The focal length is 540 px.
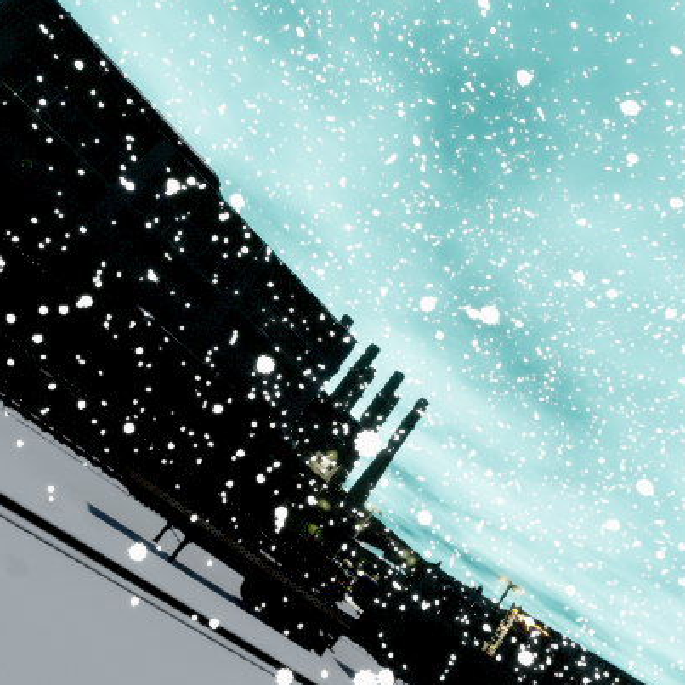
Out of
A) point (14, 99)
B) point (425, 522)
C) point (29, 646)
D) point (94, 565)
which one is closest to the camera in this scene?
point (425, 522)

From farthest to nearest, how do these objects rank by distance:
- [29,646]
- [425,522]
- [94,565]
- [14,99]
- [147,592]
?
[14,99]
[147,592]
[94,565]
[29,646]
[425,522]

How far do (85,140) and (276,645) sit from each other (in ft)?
85.5

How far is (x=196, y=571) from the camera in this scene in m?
18.7

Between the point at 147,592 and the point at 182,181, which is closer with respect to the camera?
the point at 147,592

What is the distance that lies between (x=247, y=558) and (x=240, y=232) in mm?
20834

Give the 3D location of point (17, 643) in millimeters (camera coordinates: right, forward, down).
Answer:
(-4060, 6382, 3763)

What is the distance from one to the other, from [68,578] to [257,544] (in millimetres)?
20478

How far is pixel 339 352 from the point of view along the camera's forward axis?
36323 mm

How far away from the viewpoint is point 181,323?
31.1m

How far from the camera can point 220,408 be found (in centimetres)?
987

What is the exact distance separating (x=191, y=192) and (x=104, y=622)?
26.4 meters

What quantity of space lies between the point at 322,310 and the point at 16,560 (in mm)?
28062

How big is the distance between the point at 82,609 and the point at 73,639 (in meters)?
1.25

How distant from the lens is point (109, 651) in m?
7.90

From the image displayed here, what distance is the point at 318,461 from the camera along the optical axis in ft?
178

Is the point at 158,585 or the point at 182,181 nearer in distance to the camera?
the point at 158,585

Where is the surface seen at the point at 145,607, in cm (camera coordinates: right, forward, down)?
(-414, 1084, 556)

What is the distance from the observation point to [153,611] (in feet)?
36.2

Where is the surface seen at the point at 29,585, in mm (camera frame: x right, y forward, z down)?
(-4902, 8066, 3815)

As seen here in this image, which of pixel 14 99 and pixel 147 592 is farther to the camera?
pixel 14 99

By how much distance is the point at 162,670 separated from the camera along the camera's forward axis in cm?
863

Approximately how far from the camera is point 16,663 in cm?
597
